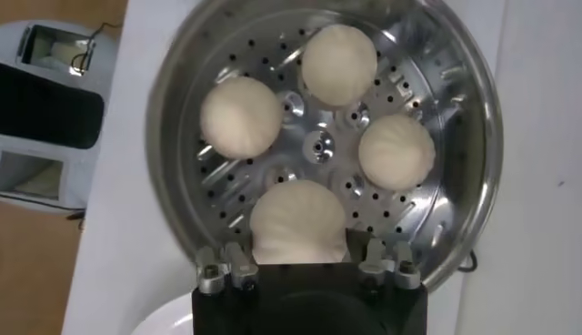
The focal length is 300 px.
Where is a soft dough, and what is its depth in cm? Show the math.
Position in the image: (241, 116)
Opposite edges: (213, 90), (269, 146)
Apparent size = √((269 - 213)² + (146 - 90)²) = 79 px
True size ≈ 7.0 cm
Distance from the camera = focal length · true size / apparent size = 300 · 7.0 / 79 = 26.6 cm
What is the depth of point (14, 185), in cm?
88.6
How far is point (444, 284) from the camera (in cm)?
48.5
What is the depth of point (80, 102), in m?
0.844
